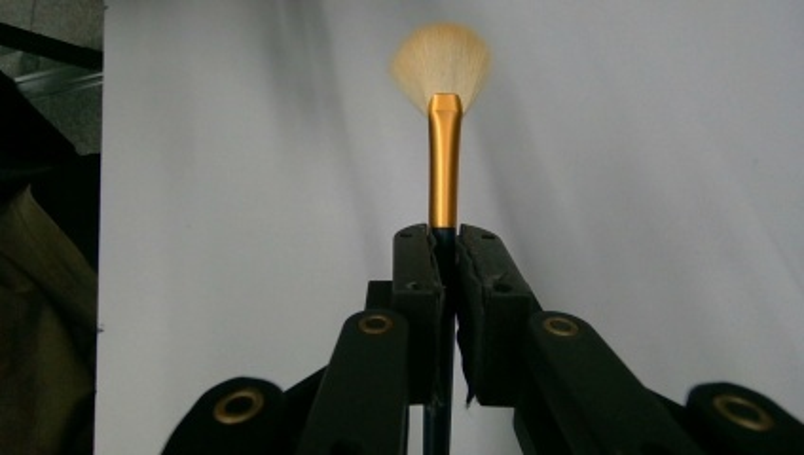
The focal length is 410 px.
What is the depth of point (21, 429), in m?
0.247
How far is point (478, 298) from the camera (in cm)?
7.4
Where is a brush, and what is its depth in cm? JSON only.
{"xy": [438, 67], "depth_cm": 8.9}
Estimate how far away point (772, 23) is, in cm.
20.1
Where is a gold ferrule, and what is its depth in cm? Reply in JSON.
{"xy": [444, 110], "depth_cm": 8.7}
